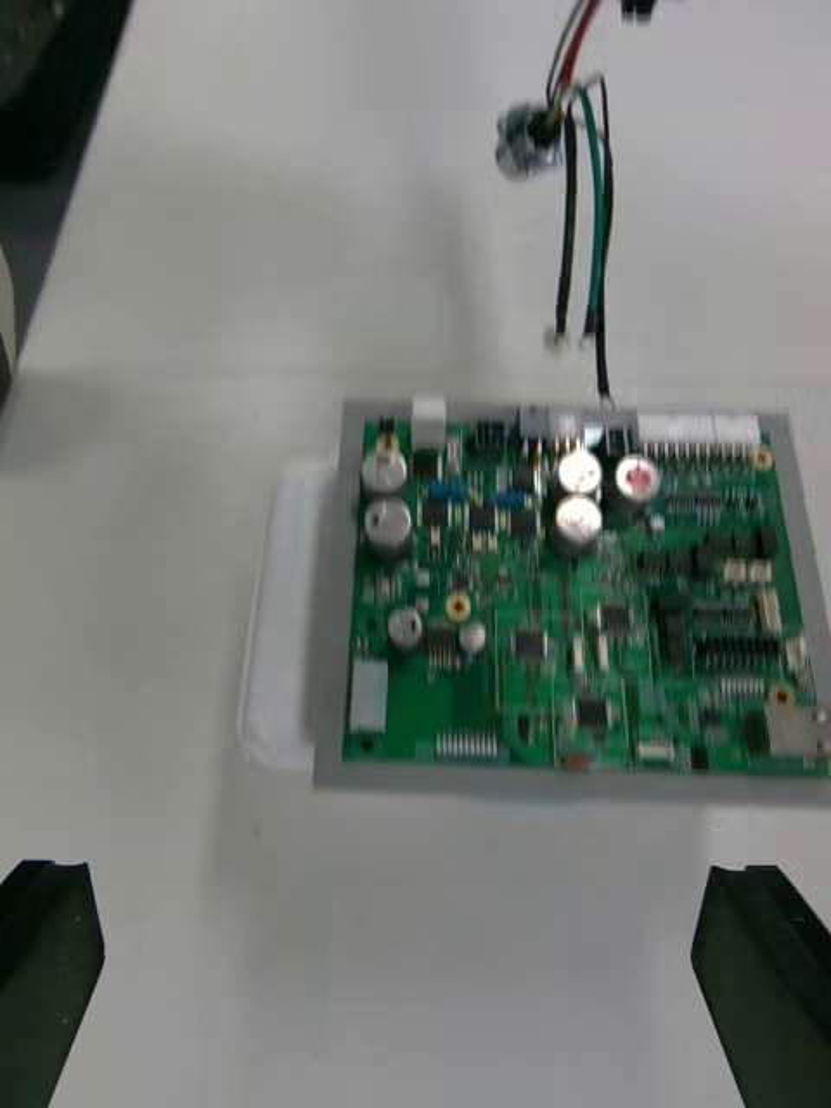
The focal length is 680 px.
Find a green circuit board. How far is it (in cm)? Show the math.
Location: (691, 625)
Endpoints: (353, 591), (798, 606)
Size in pixels = √((798 − 353)² + (606 − 591)²) = 445 px
Actual size ≈ 17.0 cm
Depth = focal length × actual size ÷ size in pixels = 680 × 17.0 ÷ 445 = 26.0 cm
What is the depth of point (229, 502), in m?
0.43
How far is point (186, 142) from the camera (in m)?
0.57
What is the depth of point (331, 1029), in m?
0.33
